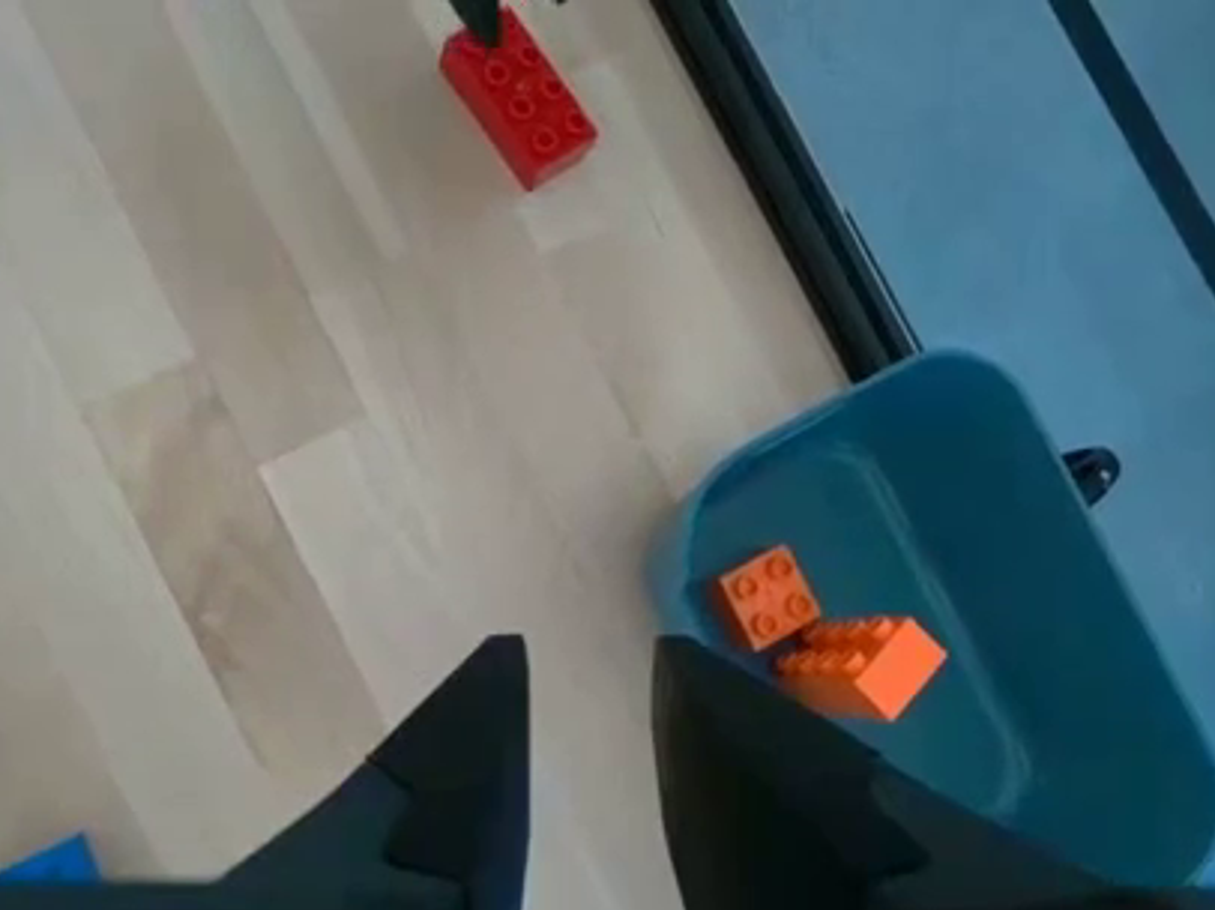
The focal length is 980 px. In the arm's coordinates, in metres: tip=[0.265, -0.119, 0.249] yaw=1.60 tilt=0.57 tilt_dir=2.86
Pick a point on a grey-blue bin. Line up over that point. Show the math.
Grey-blue bin: at (1084, 648)
Going straight down, the gripper lands at: (370, 713)
Error right in the image ~ 0.267 m
Error up in the image ~ 0.024 m
Image right, in the arm's axes = (cos(yaw), sin(yaw)) = (cos(1.60), sin(1.60)) = (-0.029, 1.000)
Image up, in the arm's axes = (-sin(yaw), cos(yaw)) = (-1.000, -0.029)
Move = error right * image right + error up * image up = 0.267 * (-0.029, 1.000) + 0.024 * (-1.000, -0.029) = (-0.032, 0.266) m
New position = tip + move = (0.265, -0.119) + (-0.032, 0.266) = (0.233, 0.147) m
Distance to move = sqrt((-0.032)**2 + 0.266**2) = 0.268 m
Lined up before the move (within 0.02 m)? 0.268 >= 0.02, so no
